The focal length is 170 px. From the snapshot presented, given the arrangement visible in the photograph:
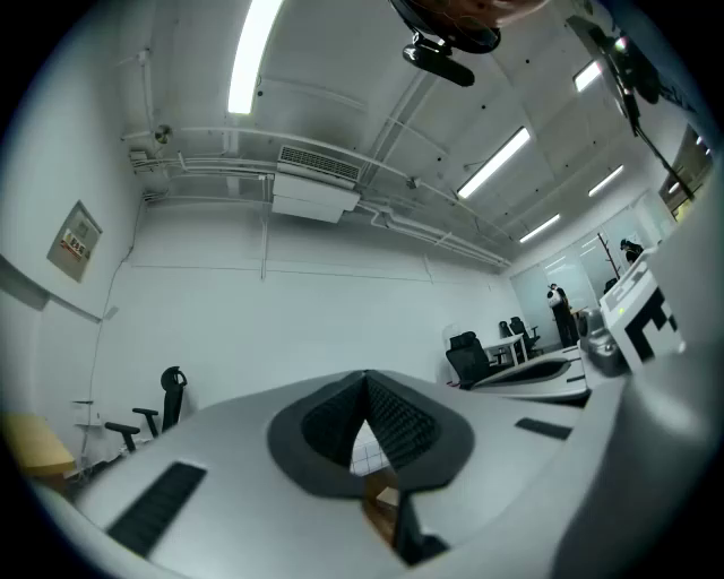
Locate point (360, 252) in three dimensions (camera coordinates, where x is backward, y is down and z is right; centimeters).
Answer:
(-226.1, -48.5, -2.7)

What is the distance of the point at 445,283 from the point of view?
2.852m

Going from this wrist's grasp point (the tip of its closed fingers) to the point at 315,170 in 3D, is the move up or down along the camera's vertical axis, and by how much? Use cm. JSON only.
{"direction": "up", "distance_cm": 119.2}

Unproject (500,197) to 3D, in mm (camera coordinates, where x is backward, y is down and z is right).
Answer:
(-2772, -1939, 2923)

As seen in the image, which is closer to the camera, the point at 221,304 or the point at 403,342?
the point at 221,304

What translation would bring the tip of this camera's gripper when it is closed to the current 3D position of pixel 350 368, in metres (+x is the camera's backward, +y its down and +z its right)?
(-1.498, 0.739, -0.130)

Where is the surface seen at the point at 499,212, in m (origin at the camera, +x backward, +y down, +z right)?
(-3.172, -1.803, 3.212)

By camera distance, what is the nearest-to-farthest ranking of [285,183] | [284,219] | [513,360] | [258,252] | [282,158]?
1. [282,158]
2. [285,183]
3. [258,252]
4. [284,219]
5. [513,360]

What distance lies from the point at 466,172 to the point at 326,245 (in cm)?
253.3

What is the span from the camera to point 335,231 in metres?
2.224

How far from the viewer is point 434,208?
2.977 metres

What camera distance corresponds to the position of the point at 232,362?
1.173 m

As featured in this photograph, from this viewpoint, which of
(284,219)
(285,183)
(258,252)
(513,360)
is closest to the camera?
(285,183)

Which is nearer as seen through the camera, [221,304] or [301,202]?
[221,304]

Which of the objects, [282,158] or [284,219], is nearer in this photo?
[282,158]

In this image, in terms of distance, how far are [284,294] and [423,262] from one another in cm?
222.9

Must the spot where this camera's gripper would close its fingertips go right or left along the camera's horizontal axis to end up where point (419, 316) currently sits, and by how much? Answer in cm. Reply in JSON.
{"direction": "right", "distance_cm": 77.4}

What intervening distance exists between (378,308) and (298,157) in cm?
180.1

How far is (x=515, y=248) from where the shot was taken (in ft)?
12.651

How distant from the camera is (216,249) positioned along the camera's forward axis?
4.724 ft

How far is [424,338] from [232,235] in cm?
265.4

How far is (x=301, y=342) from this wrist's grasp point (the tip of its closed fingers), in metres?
1.580

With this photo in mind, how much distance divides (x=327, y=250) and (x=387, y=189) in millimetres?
1412

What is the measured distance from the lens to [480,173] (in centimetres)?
154.7

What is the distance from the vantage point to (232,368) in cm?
115.7

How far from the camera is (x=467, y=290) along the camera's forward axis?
3.146 meters

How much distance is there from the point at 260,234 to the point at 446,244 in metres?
2.789
